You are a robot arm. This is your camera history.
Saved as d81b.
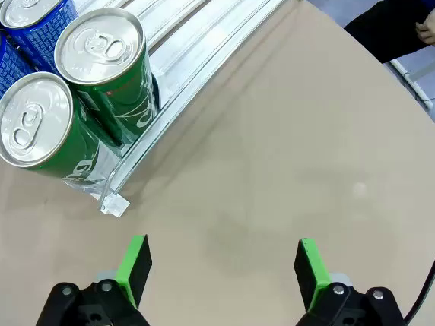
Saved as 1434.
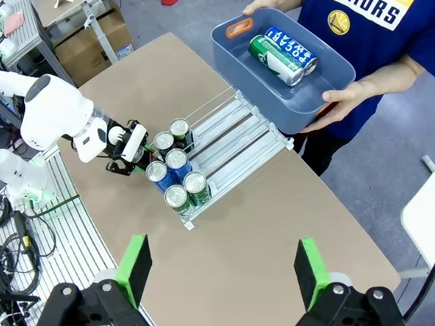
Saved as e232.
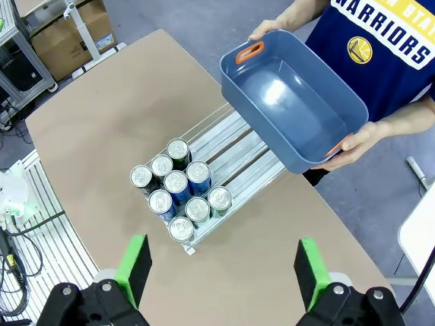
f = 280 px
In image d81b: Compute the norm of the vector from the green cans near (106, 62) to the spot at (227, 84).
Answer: 175 millimeters
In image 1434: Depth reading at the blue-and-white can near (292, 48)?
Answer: 569 millimeters
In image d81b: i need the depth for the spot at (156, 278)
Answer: 244 millimeters
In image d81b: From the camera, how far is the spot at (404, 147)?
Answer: 313 millimeters
